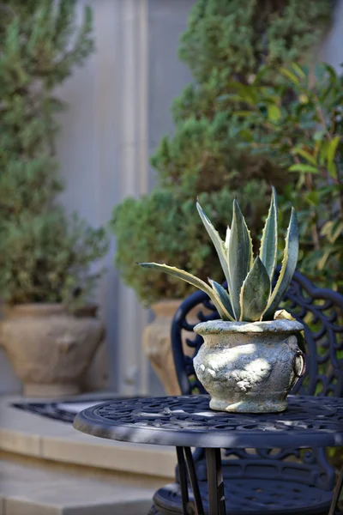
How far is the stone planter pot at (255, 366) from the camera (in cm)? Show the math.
Edges: (193, 366), (304, 366)
Physical size ~ 22.8 cm
Apparent size = 304 - 193 = 111 px
Focal length ~ 820 px
Depth = focal length * physical size / apparent size = 820 * 22.8 / 111 = 168.4 cm
